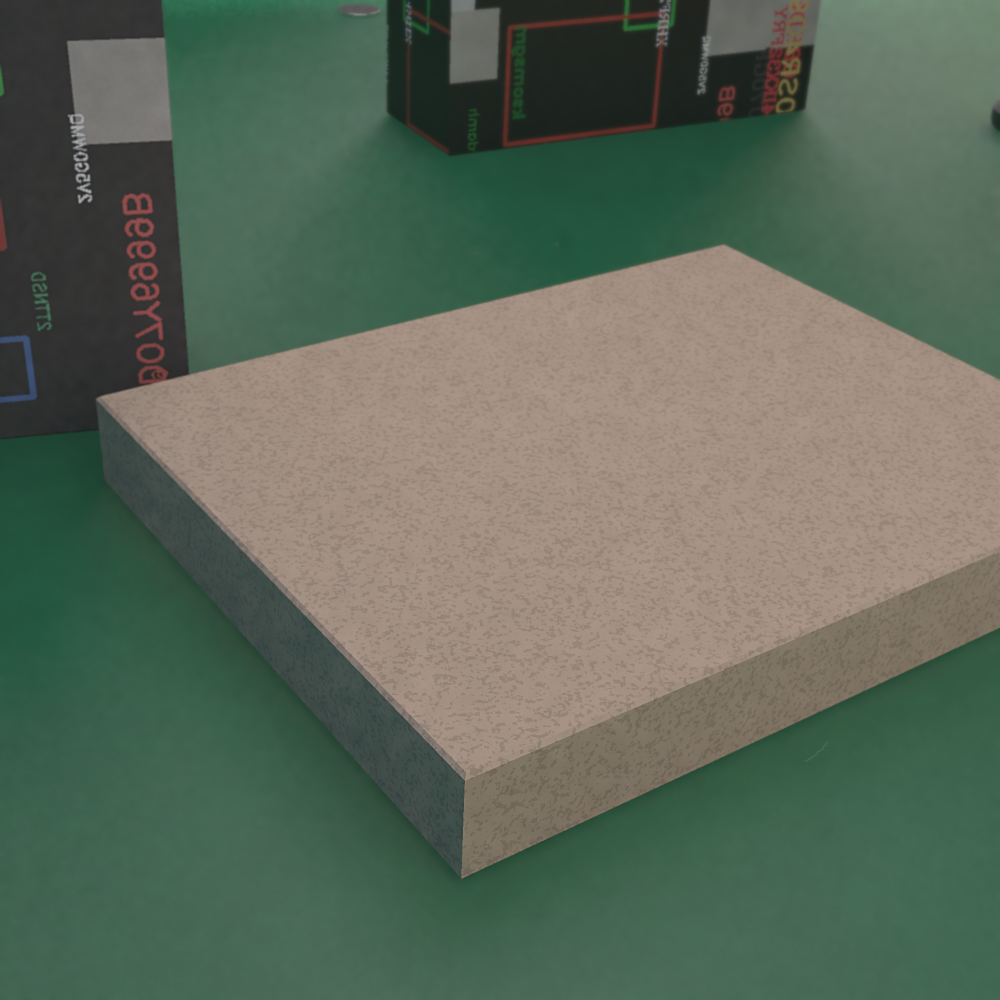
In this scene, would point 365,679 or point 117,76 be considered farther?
point 117,76

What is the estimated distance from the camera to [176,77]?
670 millimetres

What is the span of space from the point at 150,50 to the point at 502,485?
0.424ft

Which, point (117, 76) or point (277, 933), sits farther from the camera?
point (117, 76)

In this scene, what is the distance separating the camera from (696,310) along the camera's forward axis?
418mm

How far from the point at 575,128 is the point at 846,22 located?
262 mm

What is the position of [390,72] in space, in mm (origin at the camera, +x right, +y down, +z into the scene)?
(-45, -174, 624)

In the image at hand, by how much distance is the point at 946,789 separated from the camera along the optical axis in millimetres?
290

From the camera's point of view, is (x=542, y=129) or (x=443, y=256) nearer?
(x=443, y=256)

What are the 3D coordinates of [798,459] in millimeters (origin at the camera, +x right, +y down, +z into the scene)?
(68, -9, 349)

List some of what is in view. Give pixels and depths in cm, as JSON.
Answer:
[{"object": "coin", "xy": [358, 10], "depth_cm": 77.6}]

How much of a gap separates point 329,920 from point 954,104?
1.776ft

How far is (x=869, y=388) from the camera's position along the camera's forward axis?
0.381 m

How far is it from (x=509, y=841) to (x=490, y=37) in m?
0.387

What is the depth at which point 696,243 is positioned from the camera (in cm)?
52.5

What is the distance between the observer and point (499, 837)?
26.5 centimetres

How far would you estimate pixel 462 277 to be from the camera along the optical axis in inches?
19.37

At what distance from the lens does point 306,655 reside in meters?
0.296
